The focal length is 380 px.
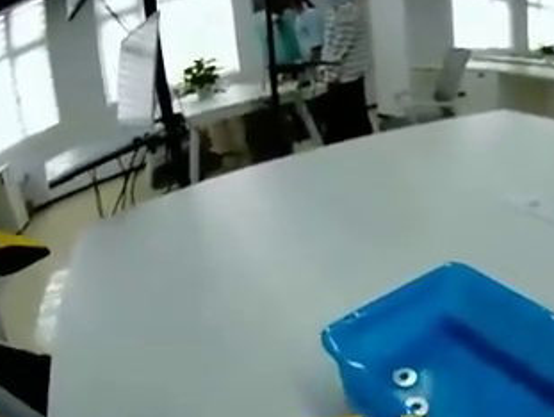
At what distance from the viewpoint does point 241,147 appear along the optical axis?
9.640 feet

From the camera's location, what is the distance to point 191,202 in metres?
0.650

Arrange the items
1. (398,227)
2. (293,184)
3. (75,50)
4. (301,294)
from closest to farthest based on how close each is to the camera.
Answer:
1. (301,294)
2. (398,227)
3. (293,184)
4. (75,50)

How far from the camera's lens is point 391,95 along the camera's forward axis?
161.34 inches

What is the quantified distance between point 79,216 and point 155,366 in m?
3.774

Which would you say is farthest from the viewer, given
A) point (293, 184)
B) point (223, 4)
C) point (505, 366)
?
point (223, 4)

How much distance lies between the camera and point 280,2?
161.0 centimetres

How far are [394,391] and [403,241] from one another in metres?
0.206

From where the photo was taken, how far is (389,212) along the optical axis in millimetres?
466

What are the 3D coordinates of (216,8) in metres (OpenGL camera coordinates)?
(-0.851, 2.355, -4.034)

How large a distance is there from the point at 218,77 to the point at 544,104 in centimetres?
298.7

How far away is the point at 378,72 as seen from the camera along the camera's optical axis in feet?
13.630

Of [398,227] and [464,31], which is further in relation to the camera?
[464,31]

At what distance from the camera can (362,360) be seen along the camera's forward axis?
23.5 cm

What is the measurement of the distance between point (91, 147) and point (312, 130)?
1.706 meters

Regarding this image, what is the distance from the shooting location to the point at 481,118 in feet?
2.952

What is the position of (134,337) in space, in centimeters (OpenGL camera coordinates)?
(-14.5, -11.9, -33.5)

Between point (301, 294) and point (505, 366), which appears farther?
point (301, 294)

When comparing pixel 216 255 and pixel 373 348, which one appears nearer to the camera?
pixel 373 348

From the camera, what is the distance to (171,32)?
3.981m

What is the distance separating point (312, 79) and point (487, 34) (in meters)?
4.085

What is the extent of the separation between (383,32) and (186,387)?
4.344m

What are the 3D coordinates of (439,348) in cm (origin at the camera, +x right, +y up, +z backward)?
(11.4, -10.2, -24.2)
